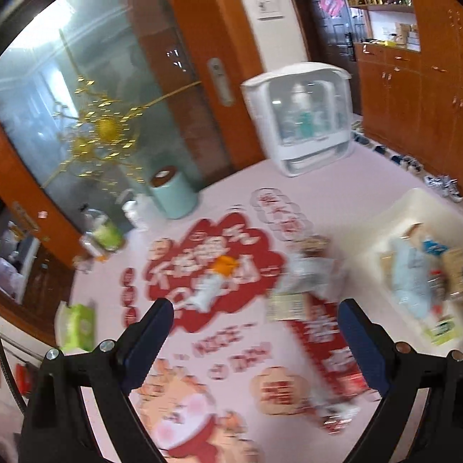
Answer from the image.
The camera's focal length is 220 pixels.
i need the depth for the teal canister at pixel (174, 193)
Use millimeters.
Roughly 558 millimeters.
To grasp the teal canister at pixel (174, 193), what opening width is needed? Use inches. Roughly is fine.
4 inches or so.
